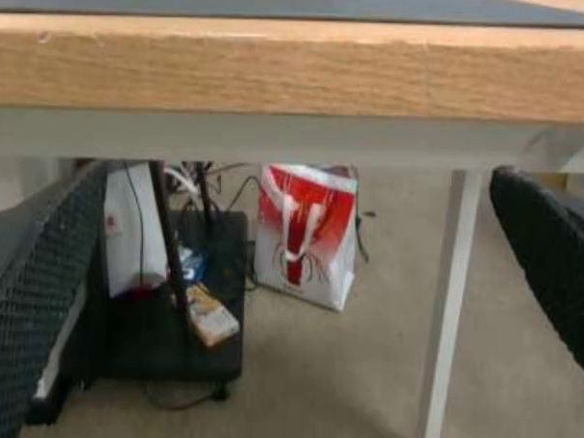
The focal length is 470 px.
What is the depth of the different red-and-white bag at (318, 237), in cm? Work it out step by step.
Actual size ~ 30.7 cm
Edge pixels: (256, 232), (356, 241)
Apparent size = sqrt((356 - 256)**2 + (241 - 232)**2) = 100 px
Depth = focal length * actual size / apparent size = 470 * 30.7 / 100 = 144.3 cm
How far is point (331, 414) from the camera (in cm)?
109.4
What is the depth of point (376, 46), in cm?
15.2
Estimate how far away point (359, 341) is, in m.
1.30
